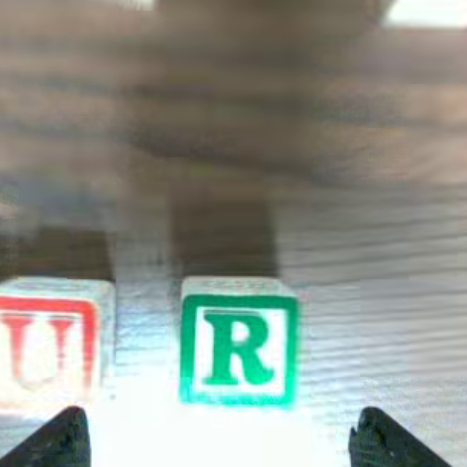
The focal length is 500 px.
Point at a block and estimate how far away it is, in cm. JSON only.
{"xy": [238, 330], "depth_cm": 10.9}
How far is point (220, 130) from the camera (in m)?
0.133
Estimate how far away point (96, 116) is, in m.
0.131
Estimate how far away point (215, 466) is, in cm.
14.6
